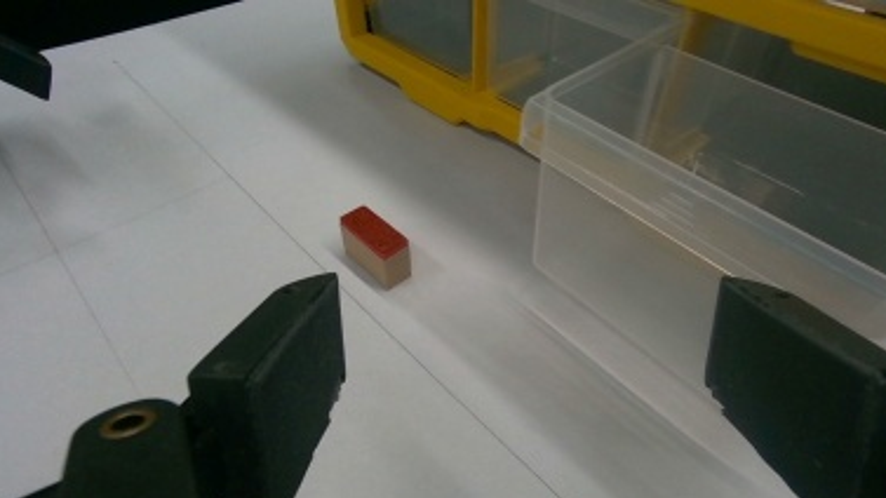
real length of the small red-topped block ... 4.2 centimetres
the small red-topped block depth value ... 22.8 centimetres
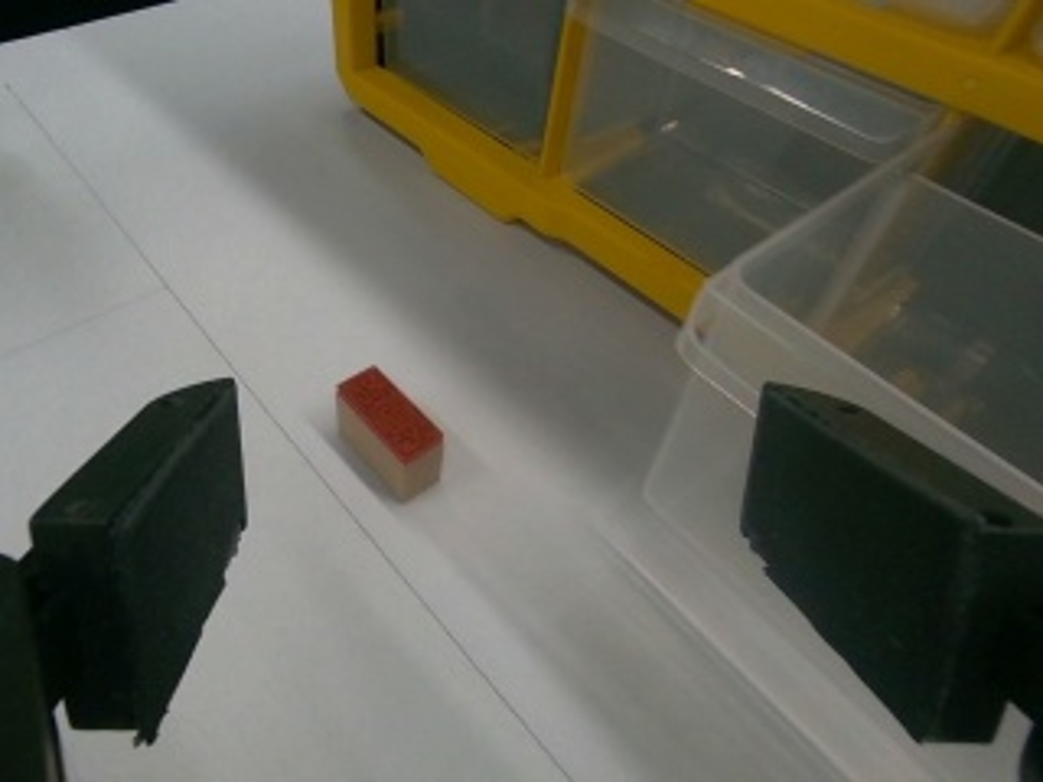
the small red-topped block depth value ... 20.5 centimetres
